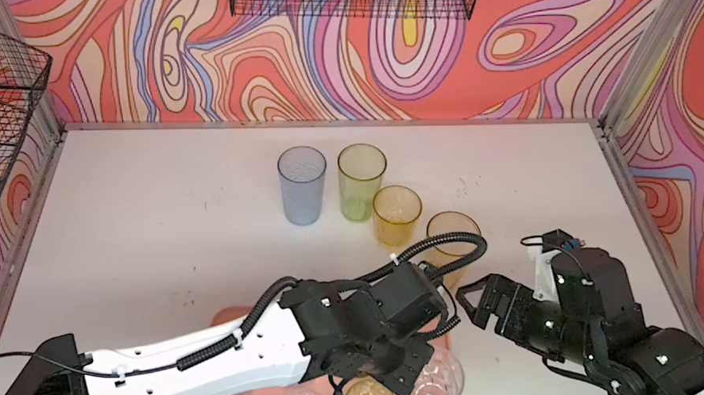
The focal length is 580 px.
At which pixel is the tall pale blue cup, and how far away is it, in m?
(301, 168), 1.043 m
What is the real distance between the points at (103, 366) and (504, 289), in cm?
46.4
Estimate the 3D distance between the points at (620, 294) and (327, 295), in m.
0.288
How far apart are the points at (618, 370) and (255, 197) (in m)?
0.688
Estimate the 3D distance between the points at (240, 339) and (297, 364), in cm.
5.6
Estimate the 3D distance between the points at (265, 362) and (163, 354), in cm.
8.4
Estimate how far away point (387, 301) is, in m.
0.564
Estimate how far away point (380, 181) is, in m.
0.988
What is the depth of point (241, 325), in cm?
48.9
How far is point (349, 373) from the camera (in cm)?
53.7
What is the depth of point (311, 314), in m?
0.528
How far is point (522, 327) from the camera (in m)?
0.681
